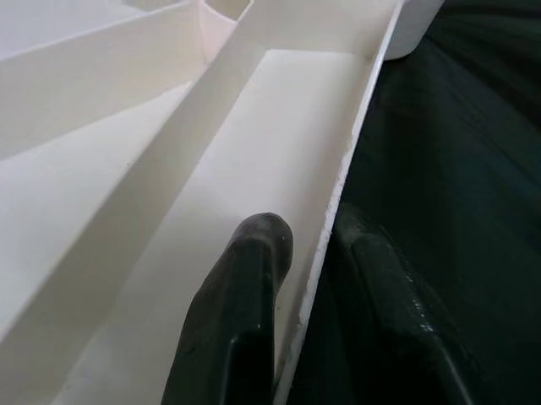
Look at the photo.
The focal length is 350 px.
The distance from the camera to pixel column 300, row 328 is 7.0 centimetres.
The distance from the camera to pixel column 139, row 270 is 13.2 centimetres.
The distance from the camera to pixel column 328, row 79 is 20.4 centimetres.
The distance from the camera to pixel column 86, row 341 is 11.5 centimetres.
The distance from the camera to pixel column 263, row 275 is 6.5 centimetres.
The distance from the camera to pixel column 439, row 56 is 25.3 centimetres.
